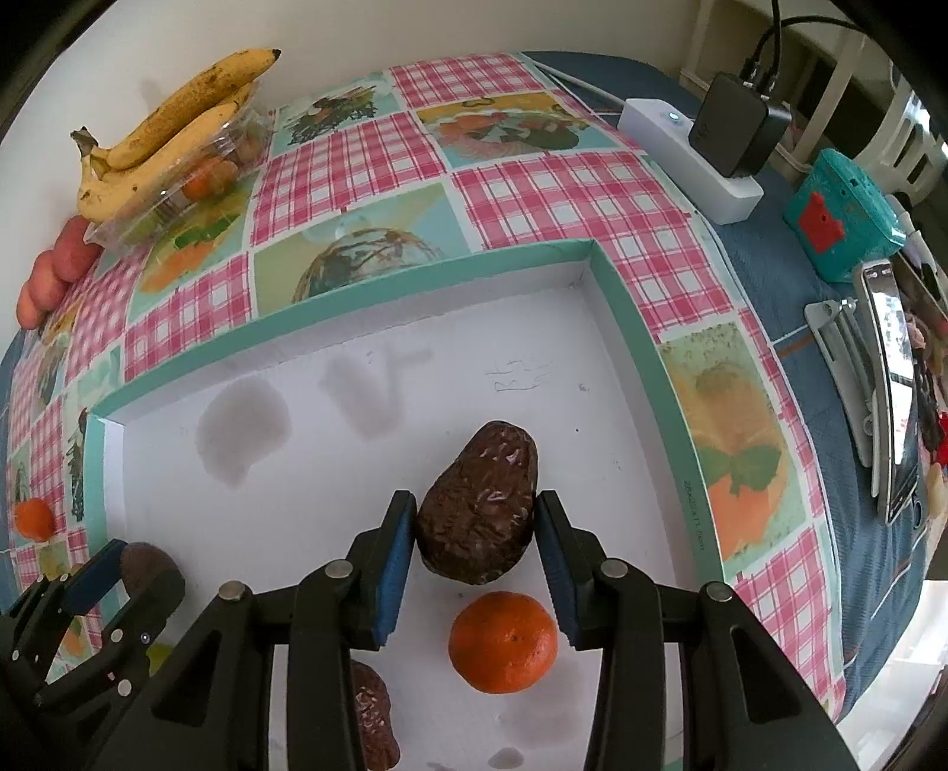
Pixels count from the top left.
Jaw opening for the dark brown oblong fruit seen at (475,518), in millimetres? about 33 mm
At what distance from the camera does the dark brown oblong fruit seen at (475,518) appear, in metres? about 0.104 m
